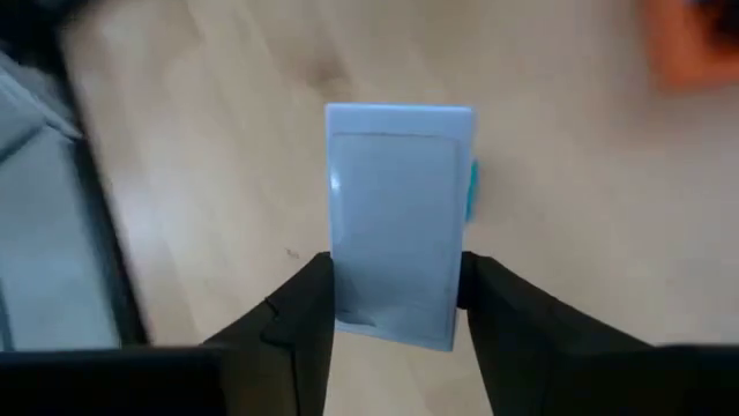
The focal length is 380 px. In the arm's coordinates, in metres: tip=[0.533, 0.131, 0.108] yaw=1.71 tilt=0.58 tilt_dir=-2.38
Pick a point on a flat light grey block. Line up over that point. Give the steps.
Flat light grey block: at (397, 231)
Spot straight below the gripper: (403, 268)
Gap right in the image: about 0.004 m
Gap up in the image: about 0.011 m
Image right, in the arm's axes = (cos(yaw), sin(yaw)) = (cos(1.71), sin(1.71)) = (-0.139, 0.990)
Image up, in the arm's axes = (-sin(yaw), cos(yaw)) = (-0.990, -0.139)
Move = gap right * image right + gap up * image up = 0.004 * (-0.139, 0.990) + 0.011 * (-0.990, -0.139) = (-0.011, 0.002) m
Goal = tip + move = (0.533, 0.131) + (-0.011, 0.002) = (0.522, 0.133) m
Distance to move = sqrt((-0.011)^2 + 0.002^2) = 0.011 m
Lined up to begin with (within 0.02 m)? 0.011 < 0.02, so yes
